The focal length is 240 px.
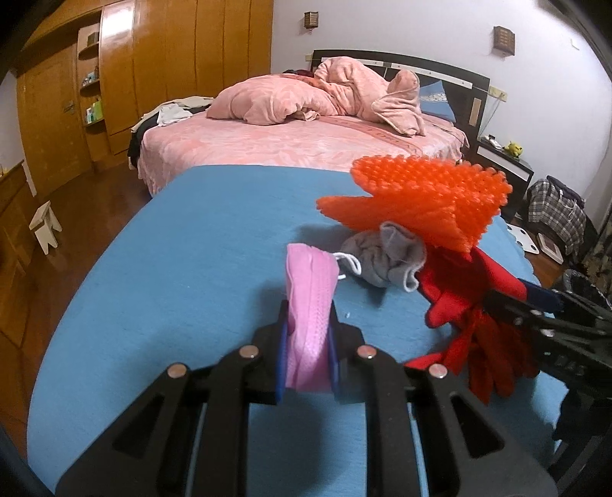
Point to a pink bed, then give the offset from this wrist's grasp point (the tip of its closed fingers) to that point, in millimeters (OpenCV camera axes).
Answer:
(298, 141), offset (-26, -366, 521)

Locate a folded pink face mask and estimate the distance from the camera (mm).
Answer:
(310, 298), 111 mm

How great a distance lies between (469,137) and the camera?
1491 mm

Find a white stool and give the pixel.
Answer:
[44,225]

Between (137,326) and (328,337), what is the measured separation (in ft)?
0.54

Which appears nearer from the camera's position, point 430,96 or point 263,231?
point 263,231

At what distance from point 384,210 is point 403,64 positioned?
2.38 m

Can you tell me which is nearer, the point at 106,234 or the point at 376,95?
the point at 376,95

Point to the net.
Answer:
(421, 198)

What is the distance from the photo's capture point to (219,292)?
19.0 cm

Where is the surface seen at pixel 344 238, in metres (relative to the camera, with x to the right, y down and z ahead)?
(0.040, -0.014, 0.250)

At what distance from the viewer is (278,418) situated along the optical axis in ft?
0.39

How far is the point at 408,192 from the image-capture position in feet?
0.43

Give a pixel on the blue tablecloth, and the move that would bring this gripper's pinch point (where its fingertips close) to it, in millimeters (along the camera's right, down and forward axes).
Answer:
(191, 267), offset (-112, -20, 77)

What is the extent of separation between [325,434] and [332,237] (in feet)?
0.62

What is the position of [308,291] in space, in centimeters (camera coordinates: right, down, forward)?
(0.0, 1.9, 11.4)

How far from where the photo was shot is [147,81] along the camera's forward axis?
162.4 cm

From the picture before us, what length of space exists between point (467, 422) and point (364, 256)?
15.4cm

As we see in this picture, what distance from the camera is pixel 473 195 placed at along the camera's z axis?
0.358 feet

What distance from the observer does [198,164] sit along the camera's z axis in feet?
1.79

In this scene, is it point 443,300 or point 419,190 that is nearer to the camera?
point 419,190

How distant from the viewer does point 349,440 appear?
109 millimetres
